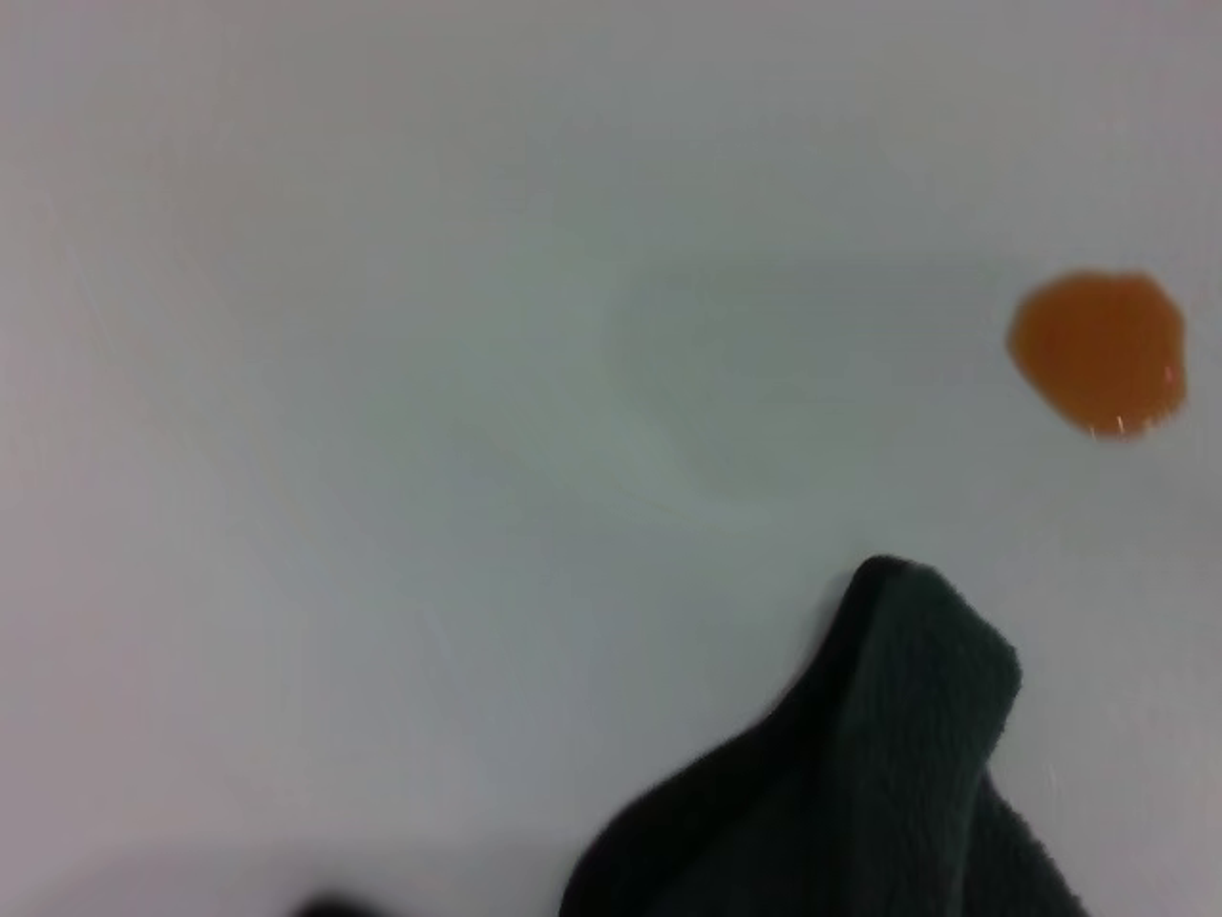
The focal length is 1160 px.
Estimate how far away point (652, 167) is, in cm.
28.7
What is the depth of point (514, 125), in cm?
29.0
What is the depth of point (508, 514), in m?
0.24
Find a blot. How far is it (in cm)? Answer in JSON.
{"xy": [1100, 352], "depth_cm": 26.6}
